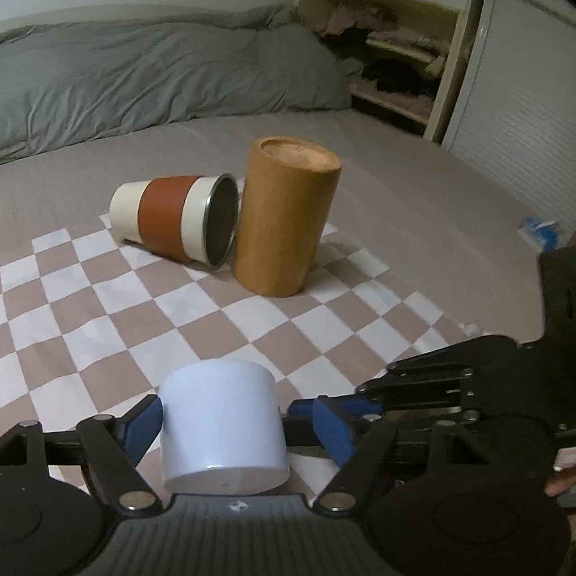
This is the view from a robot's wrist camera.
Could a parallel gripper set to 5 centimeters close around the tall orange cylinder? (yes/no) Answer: No.
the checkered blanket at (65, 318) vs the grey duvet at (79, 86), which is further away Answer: grey duvet
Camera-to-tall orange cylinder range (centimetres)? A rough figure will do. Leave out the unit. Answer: 23
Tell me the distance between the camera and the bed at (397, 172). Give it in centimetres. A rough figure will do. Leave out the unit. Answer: 76
